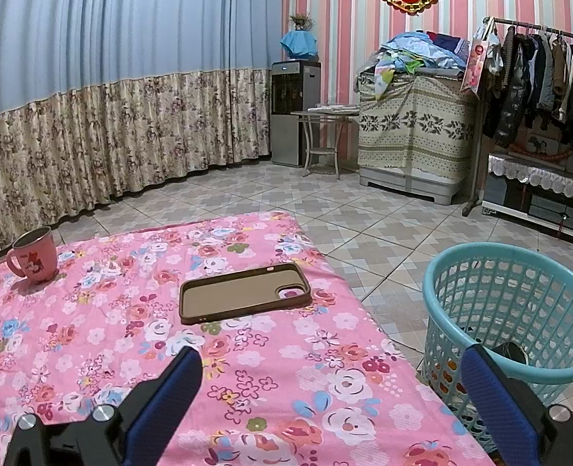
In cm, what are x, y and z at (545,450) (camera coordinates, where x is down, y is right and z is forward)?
(5.2, 5.9, 4.1)

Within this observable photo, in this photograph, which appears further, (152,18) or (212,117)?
(212,117)

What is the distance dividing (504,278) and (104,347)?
1.775 feet

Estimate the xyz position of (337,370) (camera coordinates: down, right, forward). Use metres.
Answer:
(0.121, 0.043, 0.258)

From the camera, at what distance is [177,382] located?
0.086 meters

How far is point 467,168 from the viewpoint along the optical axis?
1.917 m

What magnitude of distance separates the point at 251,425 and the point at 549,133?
244.0 cm

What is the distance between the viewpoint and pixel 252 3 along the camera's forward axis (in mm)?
2515

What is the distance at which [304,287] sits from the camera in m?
0.367

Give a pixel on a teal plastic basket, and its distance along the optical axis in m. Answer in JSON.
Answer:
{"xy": [516, 323], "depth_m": 0.382}

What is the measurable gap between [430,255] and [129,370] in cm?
139.5

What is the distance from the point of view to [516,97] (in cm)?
132.4

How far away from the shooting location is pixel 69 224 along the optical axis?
203.1 cm

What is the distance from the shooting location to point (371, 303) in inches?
42.92

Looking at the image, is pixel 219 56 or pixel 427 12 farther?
pixel 219 56

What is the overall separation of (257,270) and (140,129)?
2.430 m

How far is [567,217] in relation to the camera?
1416 millimetres

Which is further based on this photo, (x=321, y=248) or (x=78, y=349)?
(x=321, y=248)
